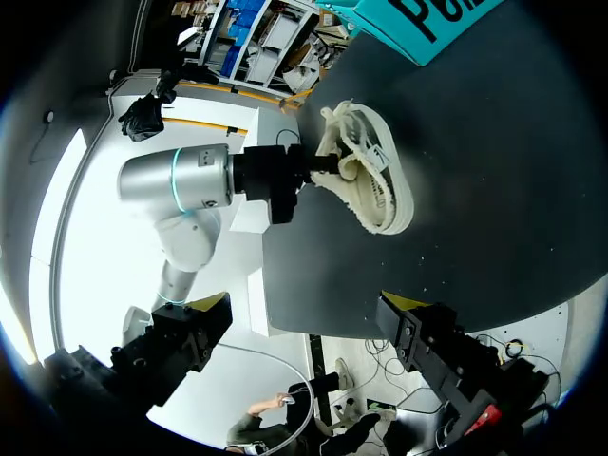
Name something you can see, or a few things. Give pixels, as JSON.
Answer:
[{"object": "shoe", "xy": [373, 180]}]

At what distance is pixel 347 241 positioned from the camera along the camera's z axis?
0.366 metres

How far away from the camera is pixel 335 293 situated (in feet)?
1.248

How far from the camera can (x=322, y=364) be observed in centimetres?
149.3

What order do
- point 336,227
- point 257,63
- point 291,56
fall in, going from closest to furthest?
point 336,227 < point 257,63 < point 291,56

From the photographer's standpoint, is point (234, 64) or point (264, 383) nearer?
point (264, 383)

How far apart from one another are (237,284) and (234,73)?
7.246ft

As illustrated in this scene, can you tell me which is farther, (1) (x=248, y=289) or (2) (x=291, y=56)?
(2) (x=291, y=56)

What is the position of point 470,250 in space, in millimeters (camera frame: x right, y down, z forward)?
(188, 28, 170)

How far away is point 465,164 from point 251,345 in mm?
1659

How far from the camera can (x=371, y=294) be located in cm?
30.0

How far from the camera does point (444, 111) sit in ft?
0.641

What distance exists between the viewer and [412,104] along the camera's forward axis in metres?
0.242

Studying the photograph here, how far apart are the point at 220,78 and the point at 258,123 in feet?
6.543

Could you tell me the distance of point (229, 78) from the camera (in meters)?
1.725

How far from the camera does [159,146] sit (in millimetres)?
1400

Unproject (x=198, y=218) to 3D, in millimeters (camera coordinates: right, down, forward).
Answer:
(-169, -11, 282)

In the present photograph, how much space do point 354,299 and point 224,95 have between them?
2.441 meters
